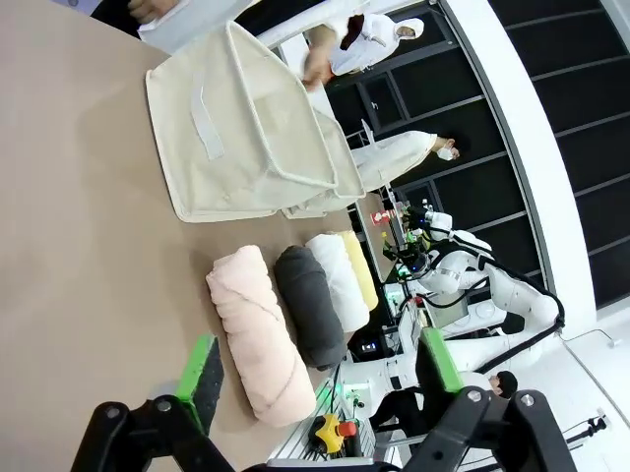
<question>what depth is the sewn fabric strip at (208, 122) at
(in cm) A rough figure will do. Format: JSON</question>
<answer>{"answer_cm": 37}</answer>
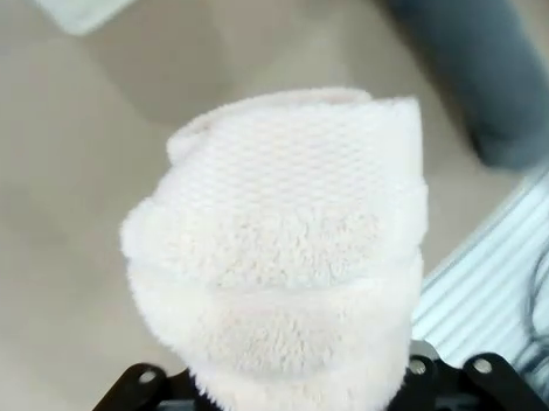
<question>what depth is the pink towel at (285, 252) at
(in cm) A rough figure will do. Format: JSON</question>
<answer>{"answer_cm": 8}</answer>
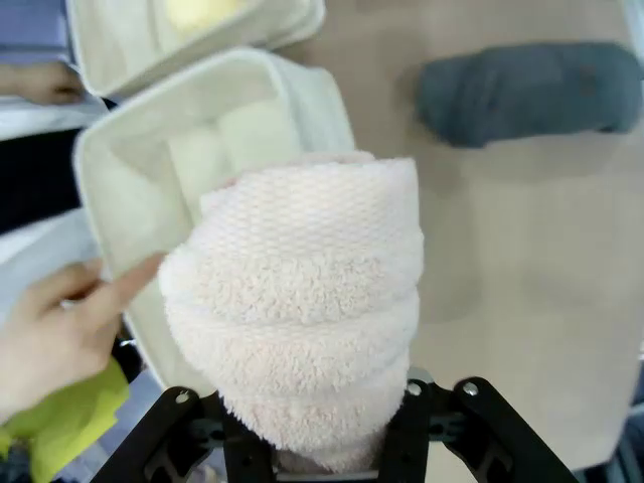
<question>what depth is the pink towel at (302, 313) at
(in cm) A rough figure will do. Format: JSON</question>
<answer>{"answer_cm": 8}</answer>
